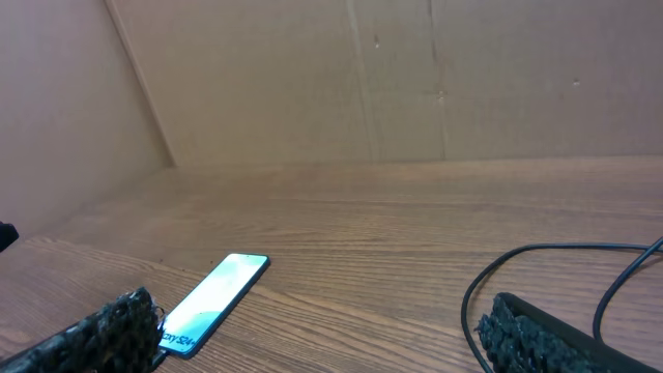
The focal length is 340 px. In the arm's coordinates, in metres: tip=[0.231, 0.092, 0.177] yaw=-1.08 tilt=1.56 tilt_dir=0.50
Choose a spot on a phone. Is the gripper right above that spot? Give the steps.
Phone: at (199, 314)
Where the gripper would land: below the picture
Gap right in the picture ≈ -0.199 m
Gap up in the picture ≈ 0.214 m
Picture right, in the arm's axes = (cos(yaw), sin(yaw)) = (cos(-1.08), sin(-1.08)) = (0.471, -0.882)
Picture up, in the arm's axes = (-sin(yaw), cos(yaw)) = (0.882, 0.471)
Move = gap right * picture right + gap up * picture up = -0.199 * (0.471, -0.882) + 0.214 * (0.882, 0.471) = (0.095, 0.276) m
Target = tip + move = (0.231, 0.092) + (0.095, 0.276) = (0.326, 0.368) m
Length of the move = sqrt(0.095^2 + 0.276^2) = 0.292 m
Lined up (within 0.02 m)? 0.292 >= 0.02, so no
